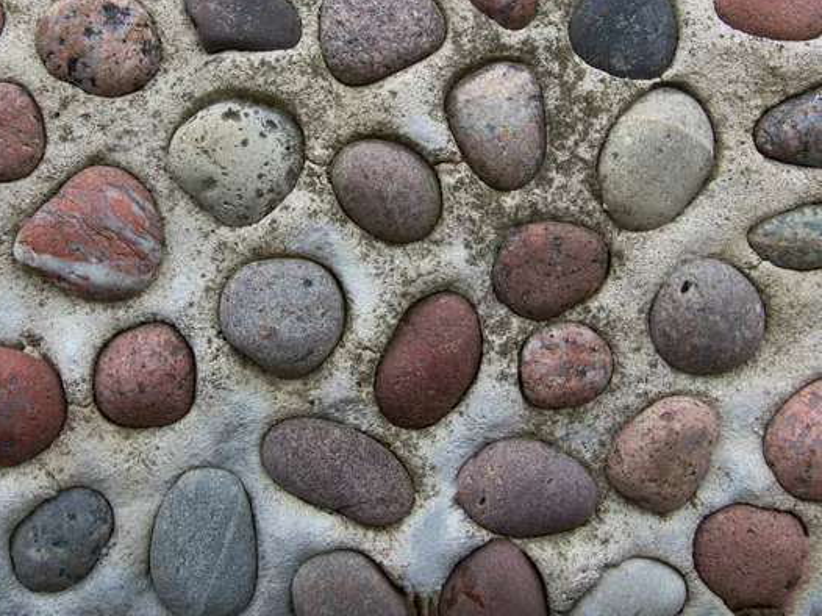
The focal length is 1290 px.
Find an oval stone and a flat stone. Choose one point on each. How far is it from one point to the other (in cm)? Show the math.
Oval stone: at (338, 469), depth ≈ 73.6 cm
Flat stone: at (96, 236), depth ≈ 72.6 cm
Offset across the image ≈ 19.1 cm
Depth offset = 73.6 - 72.6 = 1.0 cm
Distance = sqrt(offset across the image^2 + depth offset^2) = sqrt(19.1^2 + 1.0^2) = 19.1 cm
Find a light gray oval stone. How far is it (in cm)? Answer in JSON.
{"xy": [655, 160], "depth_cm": 74.1}
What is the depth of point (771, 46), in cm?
75.7
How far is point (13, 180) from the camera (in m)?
0.741
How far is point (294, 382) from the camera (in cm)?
74.4
